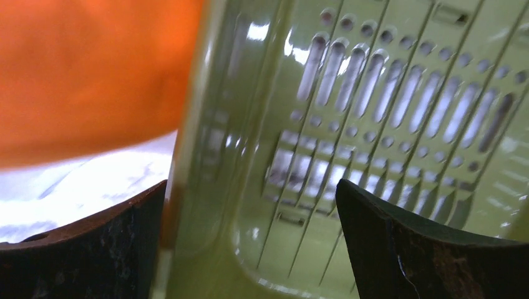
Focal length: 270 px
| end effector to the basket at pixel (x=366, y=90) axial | 9.6 centimetres |
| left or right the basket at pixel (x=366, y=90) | right |
